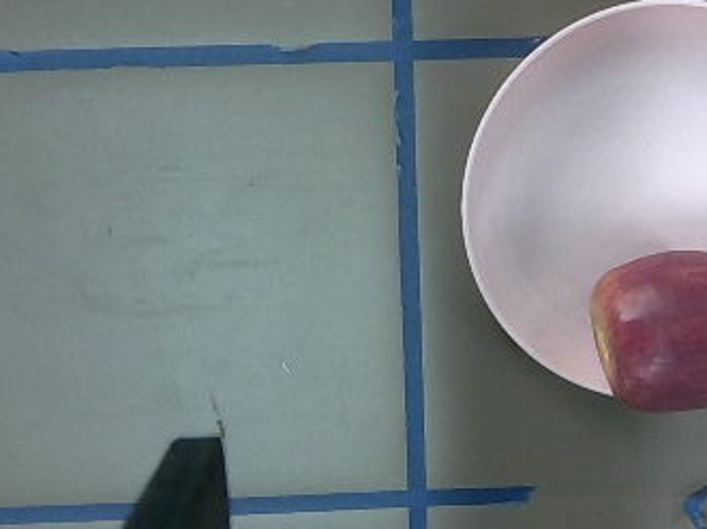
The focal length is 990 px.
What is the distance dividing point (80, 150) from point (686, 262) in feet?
0.987

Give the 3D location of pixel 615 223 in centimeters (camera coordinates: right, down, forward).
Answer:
(13.2, -2.0, 49.0)

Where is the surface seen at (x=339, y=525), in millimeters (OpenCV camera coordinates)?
(-7, 137, 531)

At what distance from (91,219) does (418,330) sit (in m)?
0.174

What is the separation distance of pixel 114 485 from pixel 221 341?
95 millimetres

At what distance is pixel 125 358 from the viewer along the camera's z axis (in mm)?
522

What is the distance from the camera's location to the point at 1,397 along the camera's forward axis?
0.529 m

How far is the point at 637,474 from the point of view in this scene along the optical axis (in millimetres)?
517

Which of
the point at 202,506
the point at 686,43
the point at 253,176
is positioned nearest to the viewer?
the point at 202,506

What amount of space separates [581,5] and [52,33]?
260mm

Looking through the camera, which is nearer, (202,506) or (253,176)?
(202,506)

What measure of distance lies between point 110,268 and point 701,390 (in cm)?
29.4

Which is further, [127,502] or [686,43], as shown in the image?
[127,502]

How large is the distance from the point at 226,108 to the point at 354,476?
0.201 metres

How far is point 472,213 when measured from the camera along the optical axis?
0.477 m

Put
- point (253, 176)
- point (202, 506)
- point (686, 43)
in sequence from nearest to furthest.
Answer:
point (202, 506)
point (686, 43)
point (253, 176)

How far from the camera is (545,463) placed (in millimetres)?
519

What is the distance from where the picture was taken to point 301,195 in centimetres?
50.2

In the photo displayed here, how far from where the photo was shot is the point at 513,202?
0.487 metres

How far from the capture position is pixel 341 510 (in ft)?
1.737

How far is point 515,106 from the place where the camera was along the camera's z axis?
47.2 centimetres

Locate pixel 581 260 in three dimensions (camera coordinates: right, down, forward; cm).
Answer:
(11.5, -0.2, 49.4)

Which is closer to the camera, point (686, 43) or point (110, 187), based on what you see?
point (686, 43)
